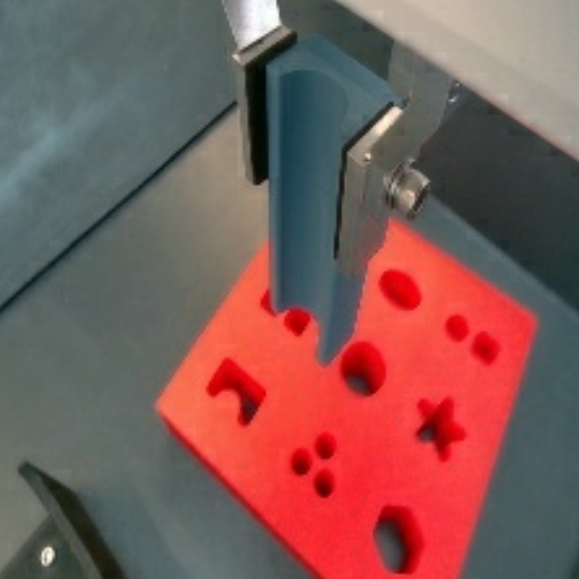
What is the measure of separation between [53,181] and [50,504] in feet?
0.83

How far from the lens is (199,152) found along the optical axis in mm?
489

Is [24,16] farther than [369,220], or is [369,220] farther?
[24,16]

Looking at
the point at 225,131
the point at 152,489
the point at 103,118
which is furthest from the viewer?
the point at 225,131

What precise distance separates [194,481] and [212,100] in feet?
1.12

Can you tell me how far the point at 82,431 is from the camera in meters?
0.36

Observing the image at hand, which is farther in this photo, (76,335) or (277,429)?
(76,335)

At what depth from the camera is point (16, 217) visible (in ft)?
1.32

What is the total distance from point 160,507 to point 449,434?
0.24m

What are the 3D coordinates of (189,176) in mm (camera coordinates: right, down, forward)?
(-117, -100, 474)

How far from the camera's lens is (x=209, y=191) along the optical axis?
0.47m

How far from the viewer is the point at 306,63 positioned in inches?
5.23

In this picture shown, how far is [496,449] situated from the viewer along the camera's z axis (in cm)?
30.3

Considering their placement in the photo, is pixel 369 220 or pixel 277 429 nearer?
pixel 369 220

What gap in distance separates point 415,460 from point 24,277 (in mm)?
391

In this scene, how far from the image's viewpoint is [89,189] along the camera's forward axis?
43.6 centimetres

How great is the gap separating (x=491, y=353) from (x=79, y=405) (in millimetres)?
363

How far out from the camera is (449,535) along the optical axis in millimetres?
280

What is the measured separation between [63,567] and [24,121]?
1.034 feet

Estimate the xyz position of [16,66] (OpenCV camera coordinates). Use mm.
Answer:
(-271, -167, 401)

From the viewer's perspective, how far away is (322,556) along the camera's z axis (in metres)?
0.28

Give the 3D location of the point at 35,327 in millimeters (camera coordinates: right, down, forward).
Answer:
(-249, 28, 397)

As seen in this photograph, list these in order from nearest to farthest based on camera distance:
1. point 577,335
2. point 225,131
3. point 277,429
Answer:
point 277,429, point 577,335, point 225,131
